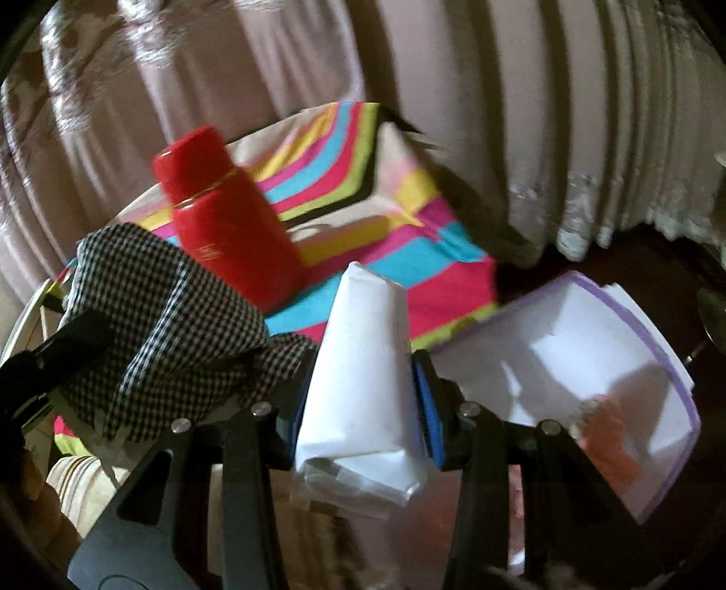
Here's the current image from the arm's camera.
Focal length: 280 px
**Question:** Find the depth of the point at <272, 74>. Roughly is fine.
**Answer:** Roughly 0.49 m.

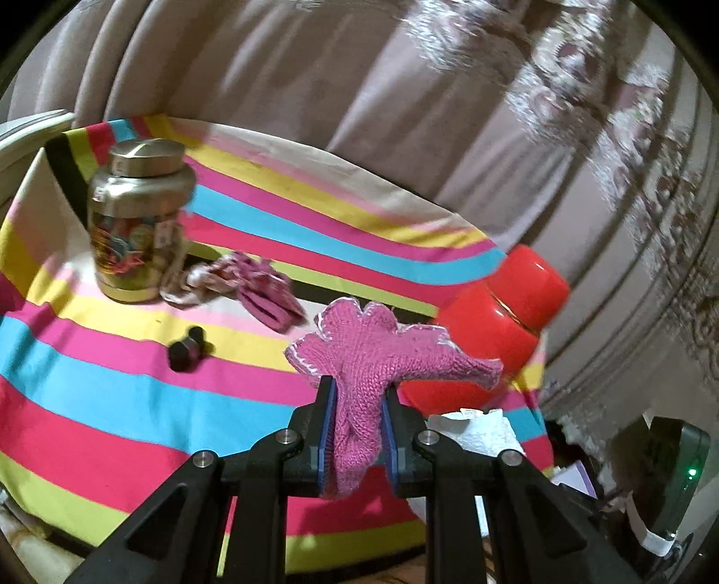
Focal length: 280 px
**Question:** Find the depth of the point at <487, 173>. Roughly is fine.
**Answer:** Roughly 0.54 m.

